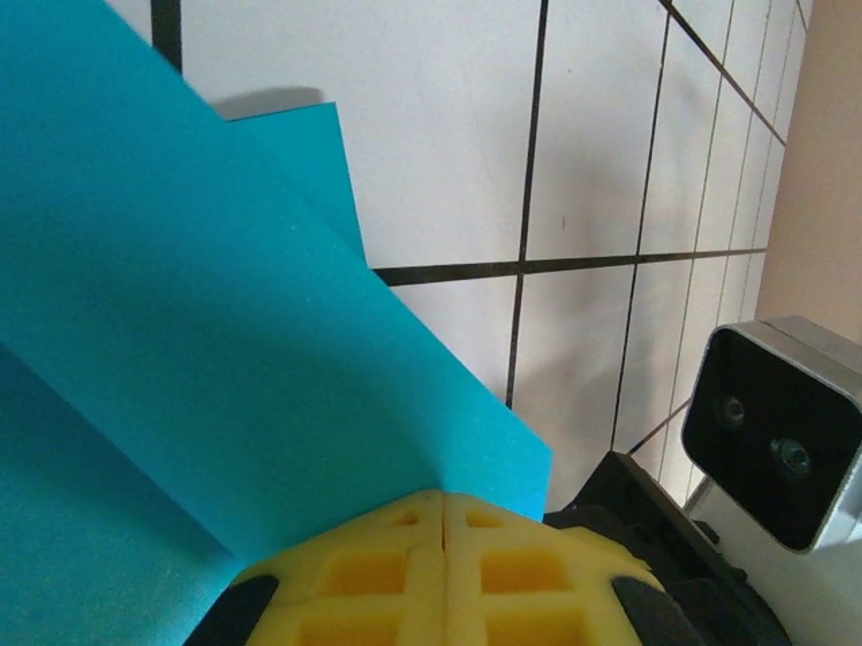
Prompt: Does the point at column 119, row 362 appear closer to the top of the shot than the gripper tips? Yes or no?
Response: yes

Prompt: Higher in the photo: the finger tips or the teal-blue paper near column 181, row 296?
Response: the teal-blue paper near column 181, row 296

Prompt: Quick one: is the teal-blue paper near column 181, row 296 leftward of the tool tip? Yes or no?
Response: yes

